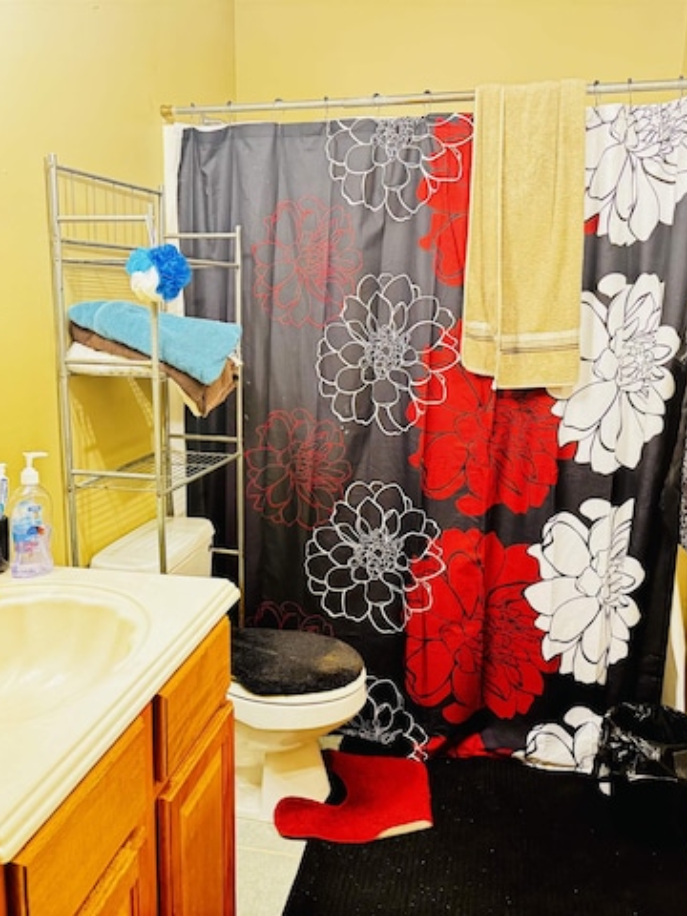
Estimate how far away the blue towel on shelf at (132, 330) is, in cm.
194.8
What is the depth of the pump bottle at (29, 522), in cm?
157.4
